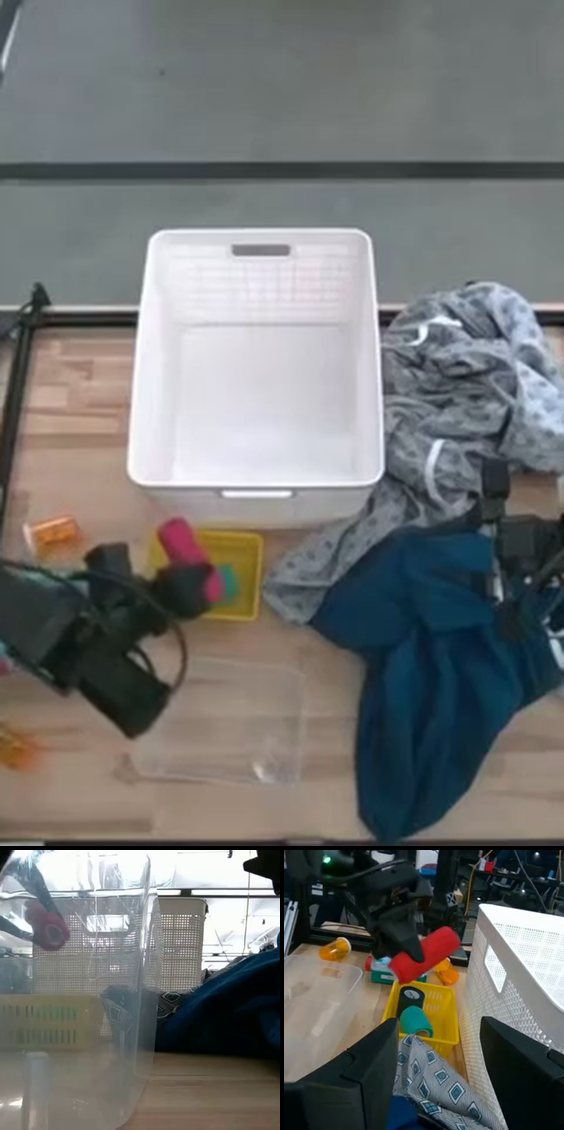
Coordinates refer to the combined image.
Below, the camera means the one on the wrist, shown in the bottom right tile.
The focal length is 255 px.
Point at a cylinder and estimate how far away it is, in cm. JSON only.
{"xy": [430, 948], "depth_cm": 34.1}
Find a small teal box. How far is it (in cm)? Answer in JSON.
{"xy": [381, 973], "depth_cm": 54.8}
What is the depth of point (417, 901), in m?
0.345
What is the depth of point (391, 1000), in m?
0.426
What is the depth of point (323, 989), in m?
0.513
